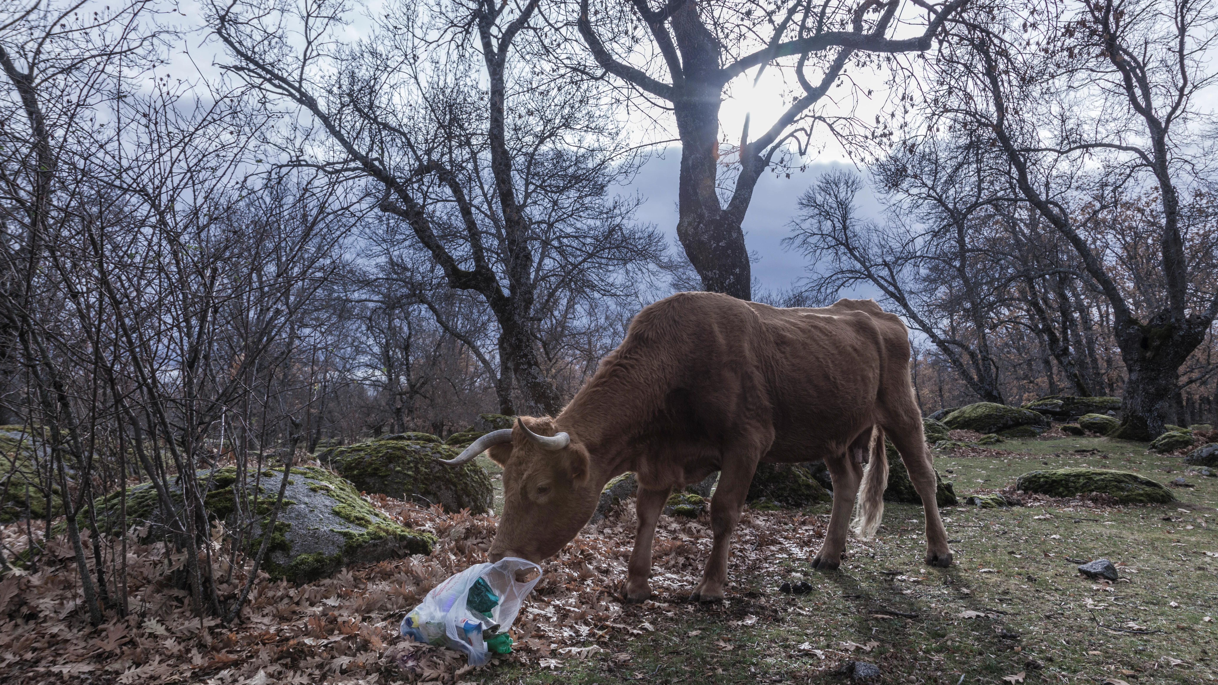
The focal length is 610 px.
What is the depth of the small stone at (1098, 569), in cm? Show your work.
Edges: (1077, 568), (1117, 573)
Real span ≈ 34.7 cm
Apparent span = √((1117 − 1077)² + (573 − 568)²) = 40 px
Depth = focal length × real span ÷ apparent span = 610 × 34.7 ÷ 40 = 529.2 cm
